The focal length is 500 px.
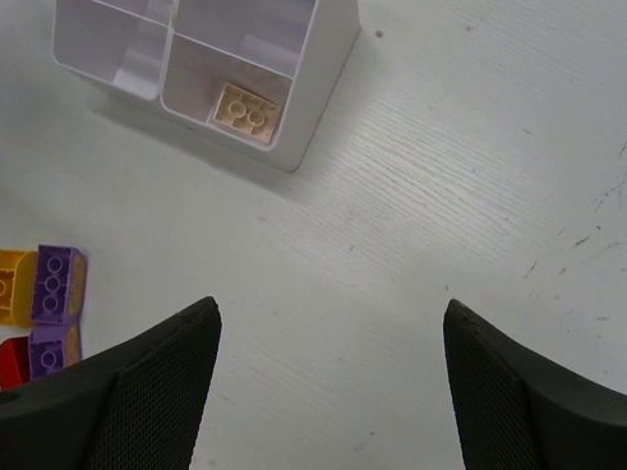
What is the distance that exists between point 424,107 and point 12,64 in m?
0.376

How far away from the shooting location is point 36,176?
0.463 m

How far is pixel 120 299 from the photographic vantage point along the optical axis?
0.435 meters

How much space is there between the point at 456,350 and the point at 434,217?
0.278 metres

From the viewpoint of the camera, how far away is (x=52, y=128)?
0.465m

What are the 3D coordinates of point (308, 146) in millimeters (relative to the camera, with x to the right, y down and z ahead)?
(-4, -73, 420)

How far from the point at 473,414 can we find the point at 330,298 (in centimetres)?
29.3

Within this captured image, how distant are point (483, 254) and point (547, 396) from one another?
0.325 meters

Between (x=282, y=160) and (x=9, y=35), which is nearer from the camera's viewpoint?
(x=282, y=160)

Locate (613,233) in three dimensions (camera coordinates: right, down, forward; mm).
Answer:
(232, -2, 368)

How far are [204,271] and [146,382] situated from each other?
13.03 inches

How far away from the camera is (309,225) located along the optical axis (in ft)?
1.355

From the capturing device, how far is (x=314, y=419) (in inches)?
15.50

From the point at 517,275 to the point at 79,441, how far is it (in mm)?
359

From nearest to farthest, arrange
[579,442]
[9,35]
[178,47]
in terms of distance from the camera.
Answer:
[579,442], [178,47], [9,35]

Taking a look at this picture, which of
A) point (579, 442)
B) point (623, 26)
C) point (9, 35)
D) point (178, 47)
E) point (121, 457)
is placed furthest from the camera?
point (9, 35)

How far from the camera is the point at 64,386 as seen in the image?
0.280ft

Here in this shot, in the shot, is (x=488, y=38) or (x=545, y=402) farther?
(x=488, y=38)

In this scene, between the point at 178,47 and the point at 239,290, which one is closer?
the point at 178,47

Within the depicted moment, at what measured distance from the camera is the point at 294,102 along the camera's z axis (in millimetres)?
343

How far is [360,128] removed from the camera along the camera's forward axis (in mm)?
414

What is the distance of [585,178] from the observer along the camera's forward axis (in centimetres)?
37.7

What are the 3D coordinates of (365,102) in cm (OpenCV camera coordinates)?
(4.4, -10.9, 41.6)
